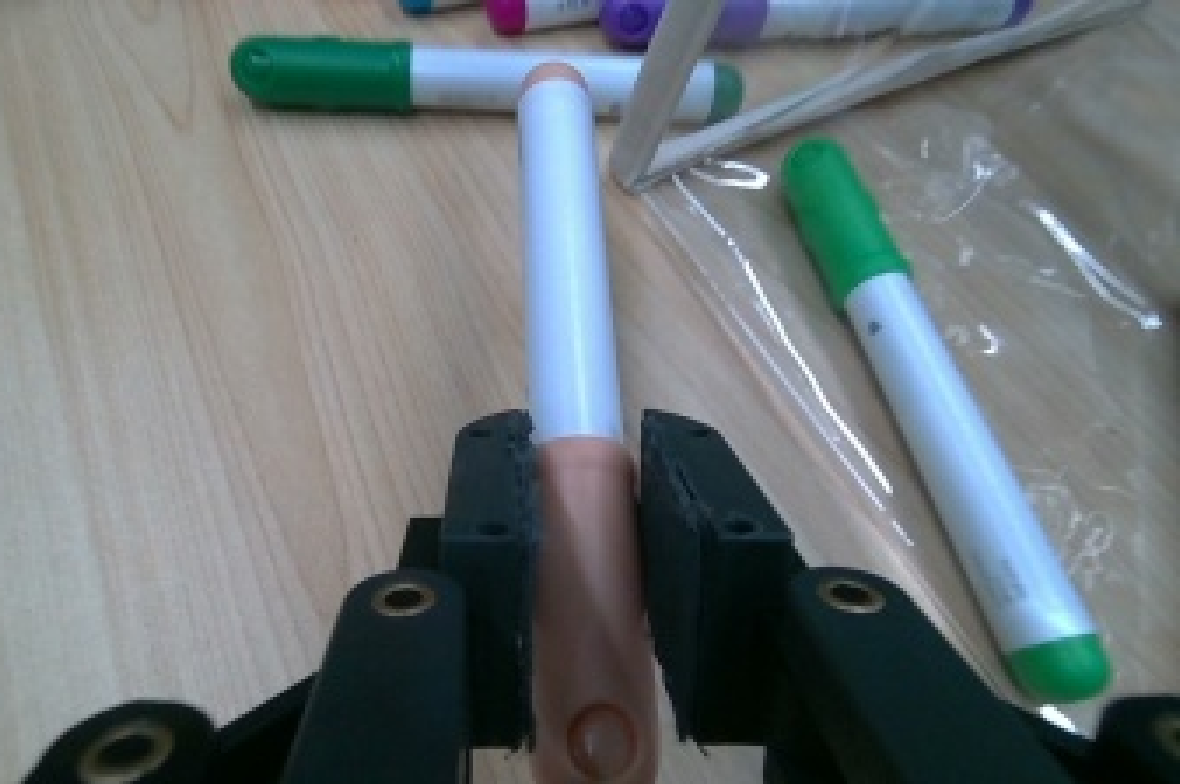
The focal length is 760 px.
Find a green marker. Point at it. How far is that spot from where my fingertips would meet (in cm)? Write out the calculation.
Where the fingertips would meet: pixel (580, 465), depth: about 11.2 cm
Green marker: pixel (1045, 631), depth: about 13.4 cm
Ahead = object depth - fingertip depth = 13.4 - 11.2 = 2.2 cm
Right of the fingertips: about 8.4 cm
Down from the fingertips: about 3.1 cm
Total distance = sqrt(ahead^2 + right^2 + down^2) = sqrt(2.2^2 + 8.4^2 + 3.1^2) = 9.2 cm
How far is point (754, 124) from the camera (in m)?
0.205
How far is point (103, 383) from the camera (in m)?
0.162
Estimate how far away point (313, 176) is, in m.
0.194
